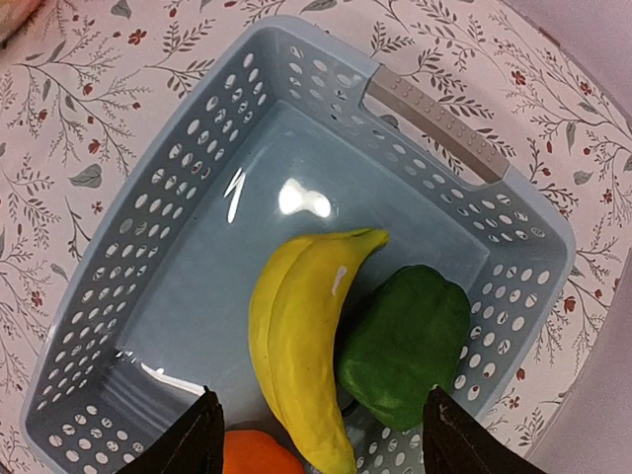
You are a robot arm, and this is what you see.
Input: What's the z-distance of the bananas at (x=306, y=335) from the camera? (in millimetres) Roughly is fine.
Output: 152 millimetres
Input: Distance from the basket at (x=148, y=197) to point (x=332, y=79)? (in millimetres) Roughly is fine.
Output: 112 millimetres
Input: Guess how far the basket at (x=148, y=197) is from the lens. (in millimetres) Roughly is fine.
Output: 153 millimetres
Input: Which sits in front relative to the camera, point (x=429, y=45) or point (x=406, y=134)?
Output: Point (x=406, y=134)
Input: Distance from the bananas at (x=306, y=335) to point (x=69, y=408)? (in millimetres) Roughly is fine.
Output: 180 millimetres
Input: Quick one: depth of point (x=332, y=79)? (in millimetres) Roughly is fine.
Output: 163 millimetres
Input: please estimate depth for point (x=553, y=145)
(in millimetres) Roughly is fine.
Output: 234 millimetres
